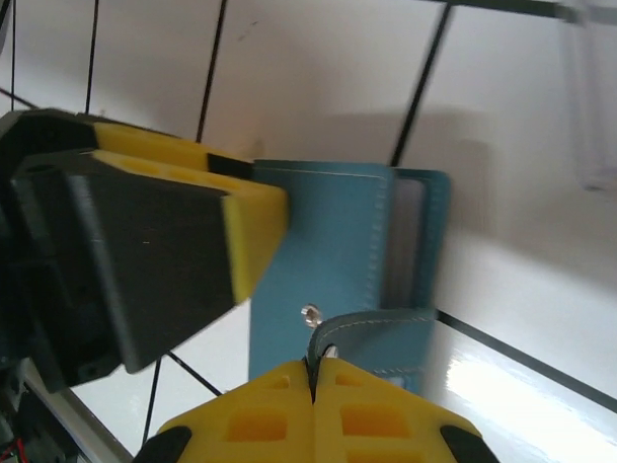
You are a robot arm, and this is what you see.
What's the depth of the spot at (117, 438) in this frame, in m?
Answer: 0.277 metres.
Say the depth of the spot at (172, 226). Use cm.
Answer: 10.2 centimetres.
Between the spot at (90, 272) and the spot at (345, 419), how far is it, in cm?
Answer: 7.3 centimetres.
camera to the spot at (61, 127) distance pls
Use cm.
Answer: 13.1 centimetres.
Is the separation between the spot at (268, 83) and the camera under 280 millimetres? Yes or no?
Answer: Yes.
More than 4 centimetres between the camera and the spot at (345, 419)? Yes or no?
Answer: Yes.
